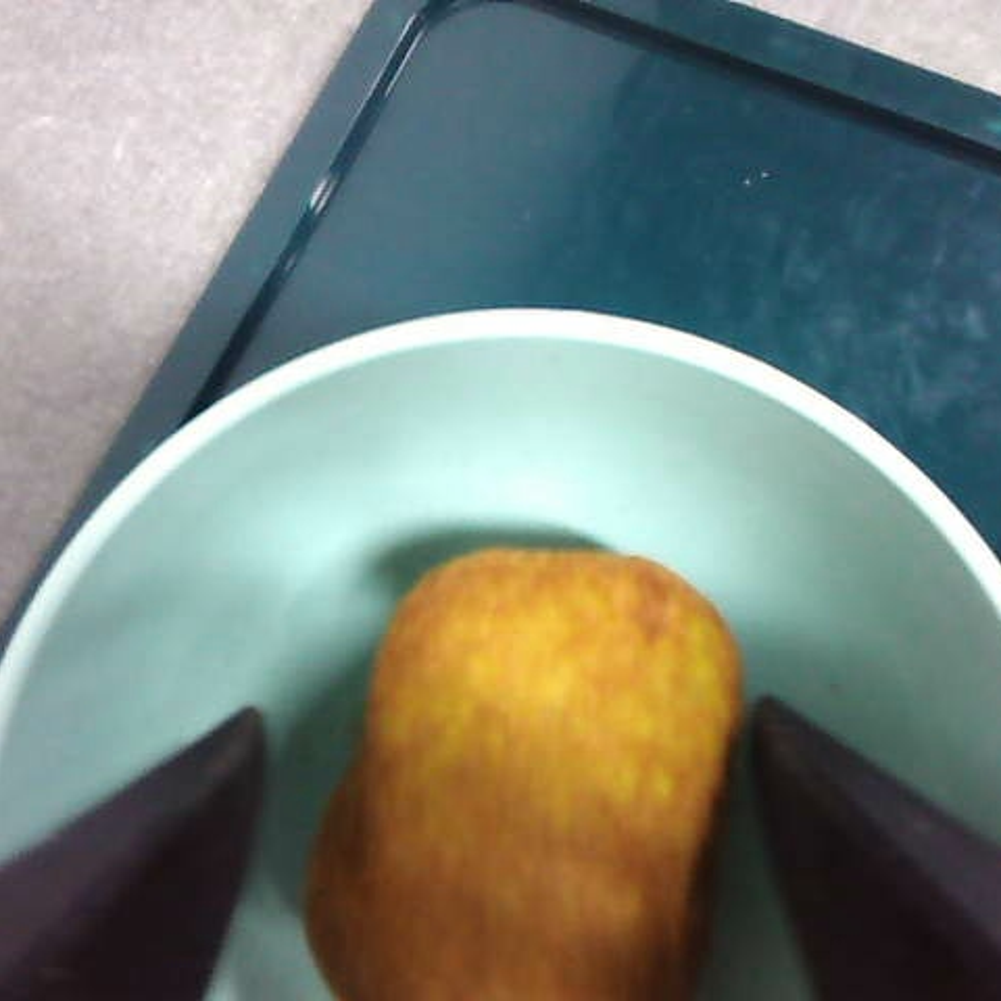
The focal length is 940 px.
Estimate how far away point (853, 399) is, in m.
0.173
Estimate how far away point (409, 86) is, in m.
0.198
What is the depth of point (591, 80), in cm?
19.6
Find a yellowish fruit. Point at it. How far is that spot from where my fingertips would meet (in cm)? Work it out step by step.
Where the fingertips would meet: at (519, 729), depth ≈ 12.3 cm
Yellowish fruit: at (528, 783), depth ≈ 10.9 cm
Forward = object depth − fingertip depth = 10.9 − 12.3 = -1.4 cm
Right of the fingertips ≈ 0.1 cm
Down from the fingertips ≈ 0.3 cm
Distance = √(forward² + right² + down²) = √((-1.4)² + 0.1² + 0.3²) = 1.4 cm
